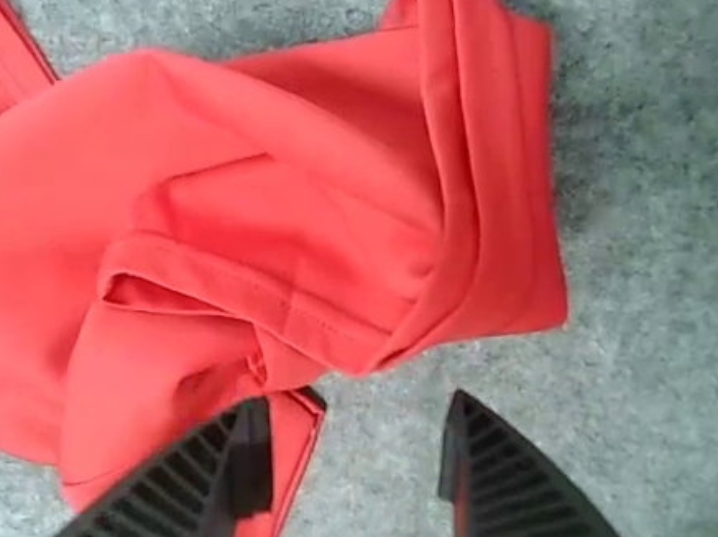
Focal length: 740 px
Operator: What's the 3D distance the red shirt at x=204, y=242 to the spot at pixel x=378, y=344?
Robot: They're about 60 millimetres apart.
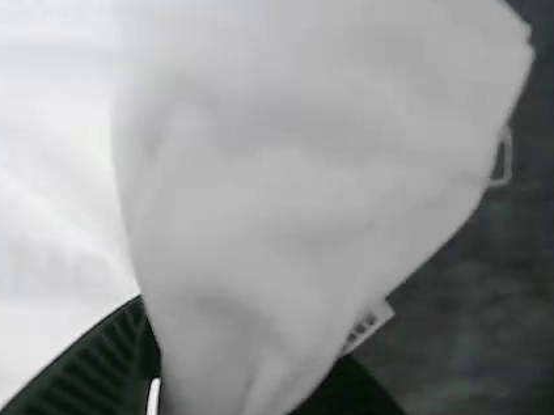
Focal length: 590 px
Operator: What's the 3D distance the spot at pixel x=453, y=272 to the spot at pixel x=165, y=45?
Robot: They're about 98 millimetres apart.
